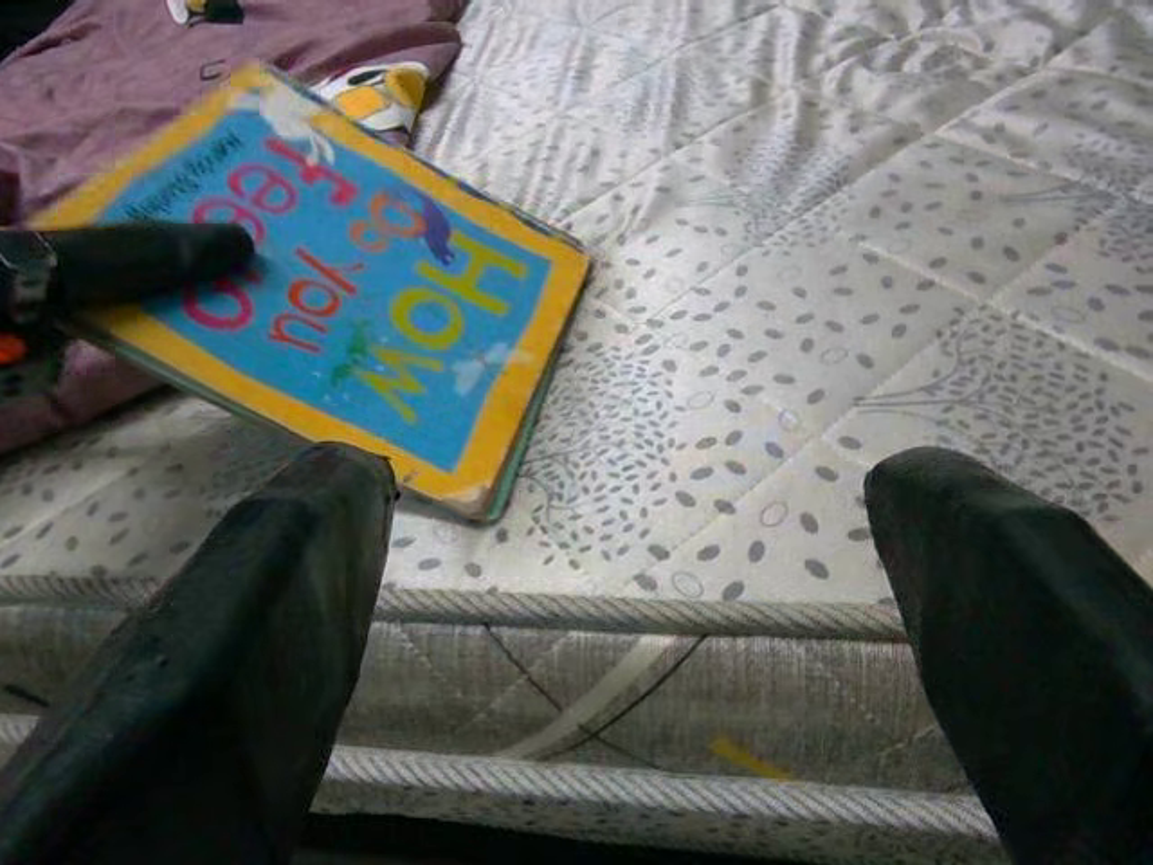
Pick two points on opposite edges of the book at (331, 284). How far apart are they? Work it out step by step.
Real size ≈ 19.3 cm
Edge pixels: (112, 167), (541, 397)
Apparent size = √((541 − 112)² + (397 − 167)²) = 487 px
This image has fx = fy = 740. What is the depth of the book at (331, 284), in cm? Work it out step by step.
Distance = focal length × real size ÷ apparent size = 740 × 19.3 ÷ 487 = 29.3 cm
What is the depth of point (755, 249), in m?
0.358
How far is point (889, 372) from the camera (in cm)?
29.4
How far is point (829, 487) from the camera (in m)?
0.265
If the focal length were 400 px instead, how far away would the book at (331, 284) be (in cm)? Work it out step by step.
Distance = focal length × real size ÷ apparent size = 400 × 19.3 ÷ 487 = 15.9 cm
